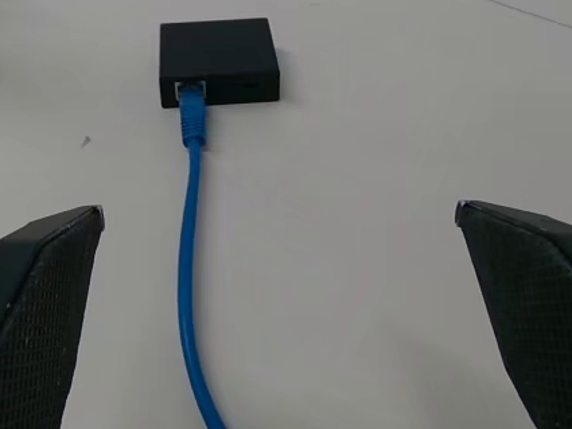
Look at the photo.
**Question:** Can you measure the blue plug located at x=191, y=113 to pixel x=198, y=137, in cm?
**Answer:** 1.2 centimetres

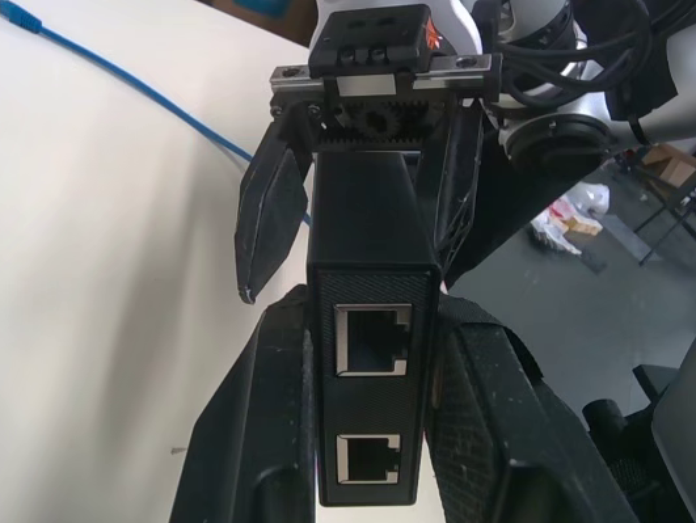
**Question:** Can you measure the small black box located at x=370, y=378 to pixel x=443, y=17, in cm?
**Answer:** 12.6 centimetres

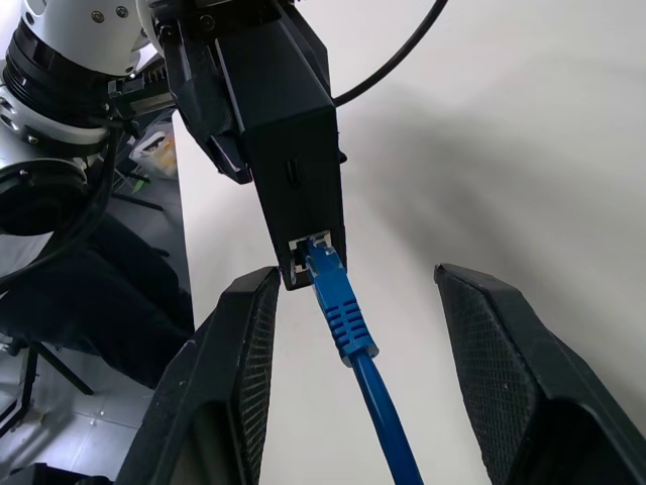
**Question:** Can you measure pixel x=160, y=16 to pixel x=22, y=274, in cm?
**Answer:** 21.2 centimetres

